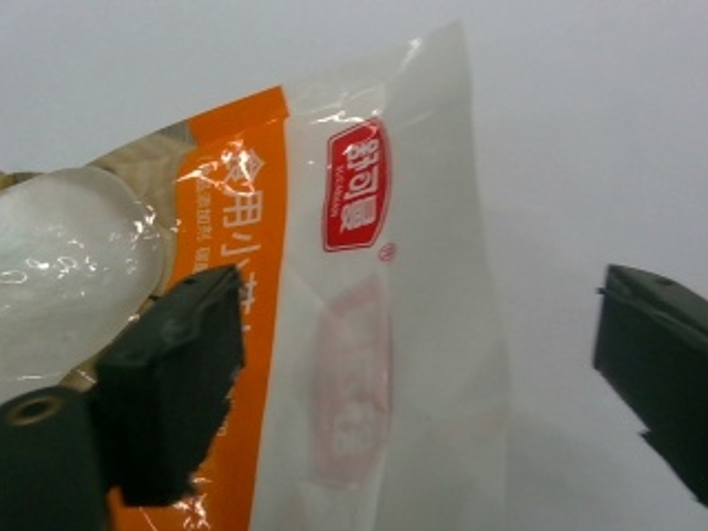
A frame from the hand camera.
**Question:** What is the direct line distance between the surface at (536, 352) and the surface at (496, 125)? Tell me briefly.
**Answer:** The distance is about 10.3cm.

**Question:** distance from the surface at (65, 85) to the surface at (359, 330)? Tell me briefly.
**Answer:** That's roughly 22.4cm.

**Question:** How far apart, point to point, are the surface at (102, 231) and the surface at (335, 202)? Tell me briefly.
**Answer:** Around 7.7cm, point to point.

**Question:** What's the additional depth of the surface at (496, 125) compared with the surface at (536, 352)? Tell me briefly.
**Answer:** by 4.7cm

**Question:** From this vantage point, how far off is the surface at (335, 202)? Tell me briefly.
**Answer:** Looks like 13.8cm.

